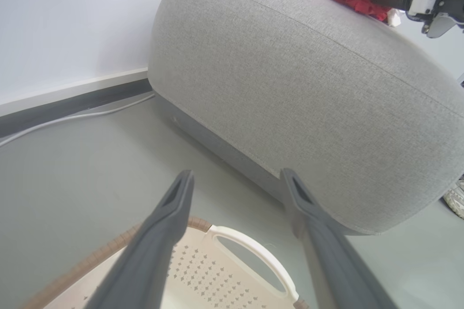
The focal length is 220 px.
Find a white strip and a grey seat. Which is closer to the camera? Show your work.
White strip: at (111, 80), depth ≈ 52.9 cm
Grey seat: at (290, 81), depth ≈ 29.9 cm
Depths: 29.9 < 52.9
Closer to the camera: grey seat
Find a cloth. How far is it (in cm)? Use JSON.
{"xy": [367, 9], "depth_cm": 34.0}
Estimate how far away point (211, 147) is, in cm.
45.3
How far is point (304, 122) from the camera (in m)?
0.310
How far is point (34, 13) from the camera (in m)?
0.330
